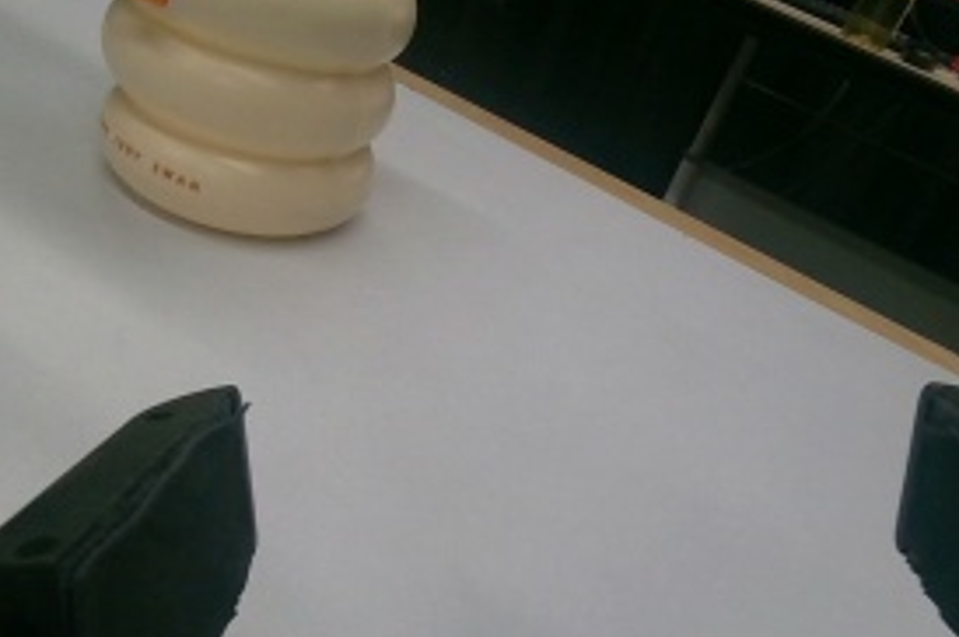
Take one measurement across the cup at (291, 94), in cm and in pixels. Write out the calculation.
Real size ≈ 10.0 cm
Edge pixels: (110, 94), (393, 94)
Apparent size = 393 - 110 = 283 px
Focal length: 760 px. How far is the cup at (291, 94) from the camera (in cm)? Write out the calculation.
Depth = focal length * real size / apparent size = 760 * 10.0 / 283 = 26.9 cm
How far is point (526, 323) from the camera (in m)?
0.307
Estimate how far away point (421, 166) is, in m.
0.401
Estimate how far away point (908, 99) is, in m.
1.094
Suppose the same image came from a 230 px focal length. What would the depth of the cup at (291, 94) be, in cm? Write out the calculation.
Depth = focal length * real size / apparent size = 230 * 10.0 / 283 = 8.1 cm
